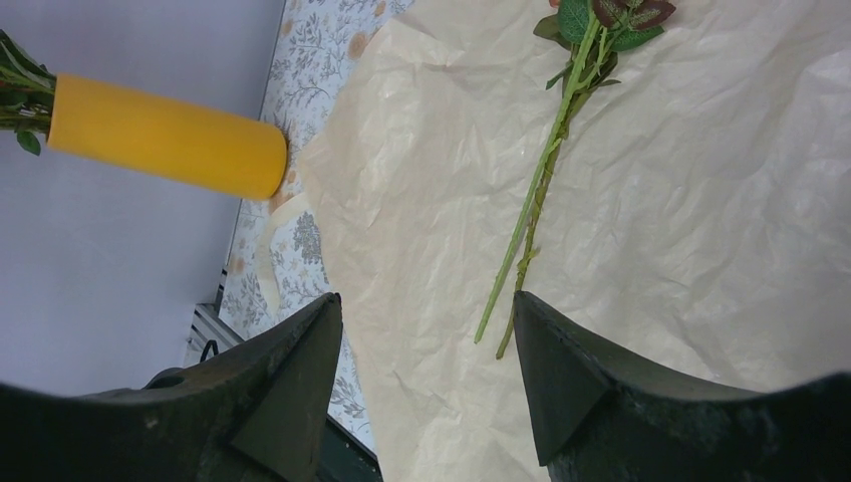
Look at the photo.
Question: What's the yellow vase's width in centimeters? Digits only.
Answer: 10.5

